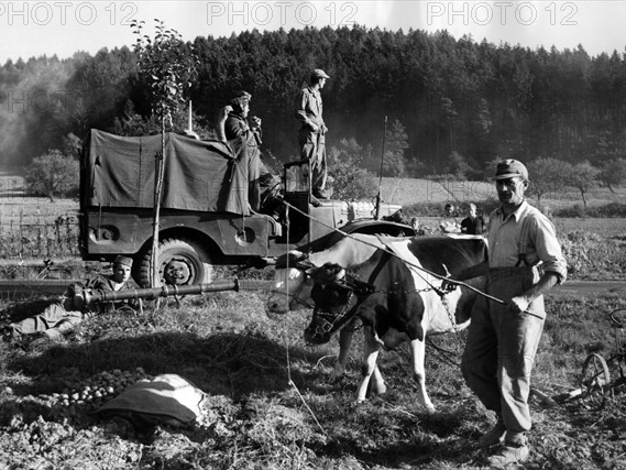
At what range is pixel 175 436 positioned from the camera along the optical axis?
7057mm

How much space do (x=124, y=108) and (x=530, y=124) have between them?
3414 centimetres

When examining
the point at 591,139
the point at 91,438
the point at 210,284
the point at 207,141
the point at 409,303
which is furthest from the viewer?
the point at 591,139

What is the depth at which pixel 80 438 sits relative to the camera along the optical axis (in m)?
6.90

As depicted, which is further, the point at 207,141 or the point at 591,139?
the point at 591,139

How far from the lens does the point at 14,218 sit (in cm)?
3396

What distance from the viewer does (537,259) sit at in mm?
6442

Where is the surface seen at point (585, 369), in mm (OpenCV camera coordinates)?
(2879, 1416, 8525)

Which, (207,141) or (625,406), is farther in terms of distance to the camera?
(207,141)

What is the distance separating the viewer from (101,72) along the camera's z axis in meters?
66.4

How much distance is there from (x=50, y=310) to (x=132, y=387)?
3541 mm

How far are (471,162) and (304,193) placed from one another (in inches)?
2103

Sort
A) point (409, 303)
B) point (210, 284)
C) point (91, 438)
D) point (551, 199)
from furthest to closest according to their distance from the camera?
point (551, 199) > point (210, 284) > point (409, 303) > point (91, 438)

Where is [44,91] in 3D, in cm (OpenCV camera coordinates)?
(-2229, -1188, 6717)

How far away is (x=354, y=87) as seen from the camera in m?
70.4

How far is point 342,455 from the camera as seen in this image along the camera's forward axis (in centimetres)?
684

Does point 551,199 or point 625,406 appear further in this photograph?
point 551,199

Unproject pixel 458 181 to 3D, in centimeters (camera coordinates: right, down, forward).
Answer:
(1025, -381, 5704)

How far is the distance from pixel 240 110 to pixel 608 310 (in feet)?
22.6

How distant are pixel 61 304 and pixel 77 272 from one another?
7667mm

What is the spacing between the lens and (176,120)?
2438 centimetres

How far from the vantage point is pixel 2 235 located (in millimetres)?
26271

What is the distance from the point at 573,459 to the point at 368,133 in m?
59.6
